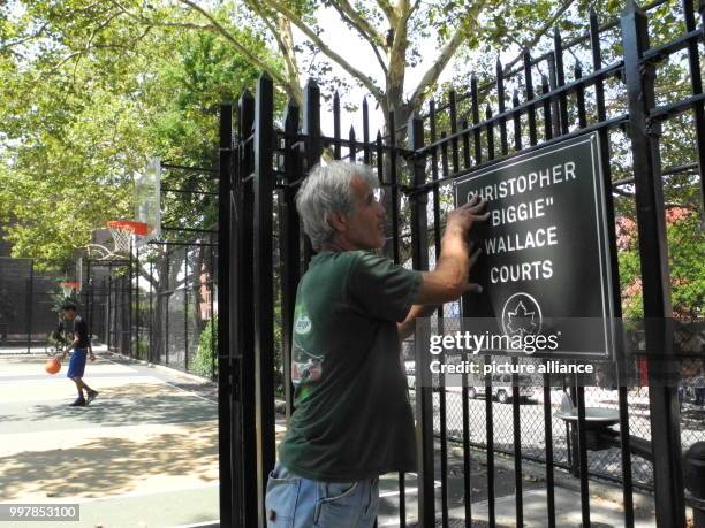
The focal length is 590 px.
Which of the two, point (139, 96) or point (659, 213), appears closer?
point (659, 213)

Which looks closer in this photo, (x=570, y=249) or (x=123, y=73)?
(x=570, y=249)

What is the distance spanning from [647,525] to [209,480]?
4225 mm

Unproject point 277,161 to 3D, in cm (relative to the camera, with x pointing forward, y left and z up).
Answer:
(343, 44, 60)

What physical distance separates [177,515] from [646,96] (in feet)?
16.0

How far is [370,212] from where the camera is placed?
7.20 ft

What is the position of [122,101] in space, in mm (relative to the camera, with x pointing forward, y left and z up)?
(25344, 9906, 7001)

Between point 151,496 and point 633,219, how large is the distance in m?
7.08

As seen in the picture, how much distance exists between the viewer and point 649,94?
2.02m

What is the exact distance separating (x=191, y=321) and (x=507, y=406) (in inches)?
388

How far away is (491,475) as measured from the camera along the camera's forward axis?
8.45ft

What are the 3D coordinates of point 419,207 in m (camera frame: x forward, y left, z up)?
(3.12, -0.36, 0.30)

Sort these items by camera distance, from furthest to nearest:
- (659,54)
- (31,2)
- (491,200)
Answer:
(31,2) > (491,200) > (659,54)

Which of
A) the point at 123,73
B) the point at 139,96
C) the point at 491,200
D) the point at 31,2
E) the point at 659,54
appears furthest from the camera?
the point at 139,96

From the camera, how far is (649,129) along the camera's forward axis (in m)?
1.99

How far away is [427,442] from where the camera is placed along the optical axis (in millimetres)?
3029

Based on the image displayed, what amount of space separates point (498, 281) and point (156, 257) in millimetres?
23569

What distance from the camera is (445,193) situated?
6.61 meters

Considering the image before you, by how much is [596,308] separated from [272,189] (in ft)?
5.45

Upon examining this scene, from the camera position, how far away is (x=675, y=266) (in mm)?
8875

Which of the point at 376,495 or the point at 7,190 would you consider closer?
the point at 376,495

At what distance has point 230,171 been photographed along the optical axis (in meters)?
3.65

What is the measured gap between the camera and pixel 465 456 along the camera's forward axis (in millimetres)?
2746
